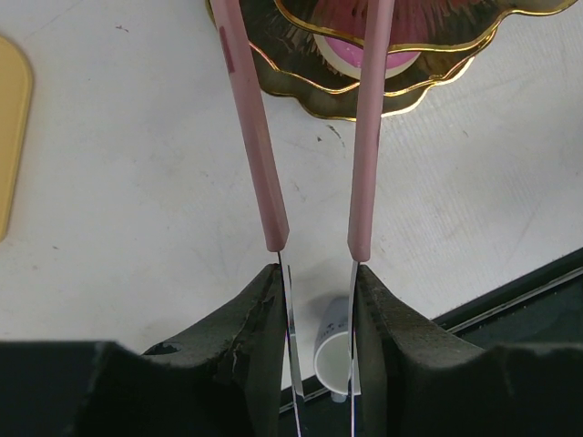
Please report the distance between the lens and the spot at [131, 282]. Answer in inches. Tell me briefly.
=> The range from the camera to the spot at [131, 282] is 17.4 in.
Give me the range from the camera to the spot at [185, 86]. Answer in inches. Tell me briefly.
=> From the lens, the spot at [185, 86] is about 15.0 in away.
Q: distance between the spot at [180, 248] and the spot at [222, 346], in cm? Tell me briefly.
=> The spot at [180, 248] and the spot at [222, 346] are 36.8 cm apart.
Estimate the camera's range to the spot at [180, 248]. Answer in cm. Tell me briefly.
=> The spot at [180, 248] is at a depth of 42.6 cm.
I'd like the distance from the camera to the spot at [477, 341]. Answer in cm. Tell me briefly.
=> The spot at [477, 341] appears at a camera distance of 42.7 cm.
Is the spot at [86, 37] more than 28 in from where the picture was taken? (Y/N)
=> N
